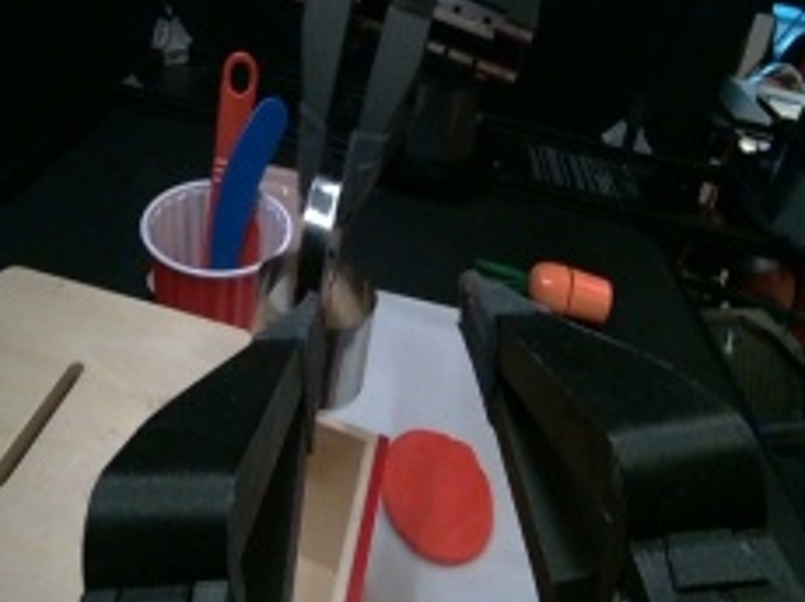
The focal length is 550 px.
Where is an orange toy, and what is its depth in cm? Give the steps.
Position in the image: (565, 288)
Edges: (531, 280), (612, 303)
Size in the image = √((612 - 531)² + (303 - 280)²) = 84 px
Real size ≈ 7.9 cm
Depth = focal length · real size / size in the image = 550 · 7.9 / 84 = 51.7 cm
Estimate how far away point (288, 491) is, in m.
0.11
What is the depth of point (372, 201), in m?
0.64
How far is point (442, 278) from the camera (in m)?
0.56
